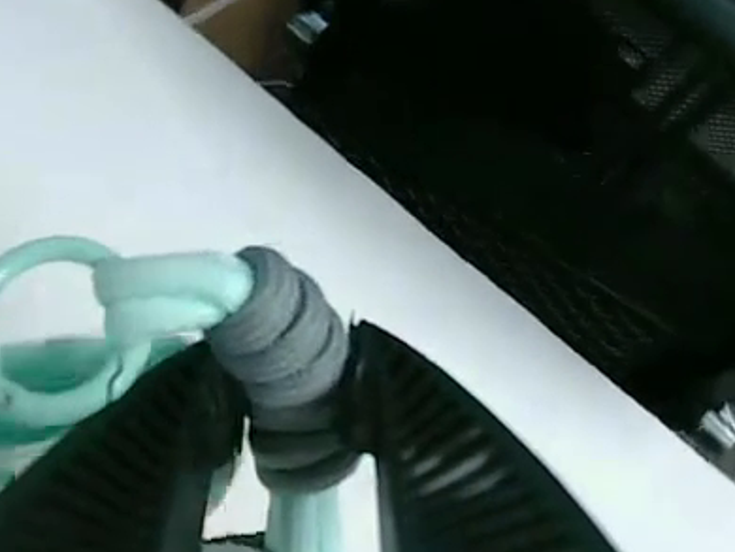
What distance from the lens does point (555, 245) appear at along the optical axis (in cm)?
61.6

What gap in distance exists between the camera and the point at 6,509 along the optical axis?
9.2cm

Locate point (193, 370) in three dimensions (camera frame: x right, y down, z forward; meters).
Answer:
(-0.025, 0.013, 0.122)

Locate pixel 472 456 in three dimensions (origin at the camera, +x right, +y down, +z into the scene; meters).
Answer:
(0.013, 0.022, 0.106)

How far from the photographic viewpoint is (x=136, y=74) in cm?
43.3

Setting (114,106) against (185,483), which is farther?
(114,106)

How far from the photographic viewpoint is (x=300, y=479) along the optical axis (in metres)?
0.136

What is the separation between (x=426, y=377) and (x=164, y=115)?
33.4 centimetres

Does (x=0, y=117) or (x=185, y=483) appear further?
(x=0, y=117)

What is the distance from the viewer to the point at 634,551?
0.409 m

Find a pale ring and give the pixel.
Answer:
(25,309)

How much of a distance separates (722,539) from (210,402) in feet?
1.276

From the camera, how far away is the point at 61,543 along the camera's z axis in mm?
88

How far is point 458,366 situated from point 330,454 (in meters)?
0.294

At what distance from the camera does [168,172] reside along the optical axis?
0.408 metres

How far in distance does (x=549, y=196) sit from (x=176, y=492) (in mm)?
523

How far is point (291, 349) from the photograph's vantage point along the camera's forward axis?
12.3 cm
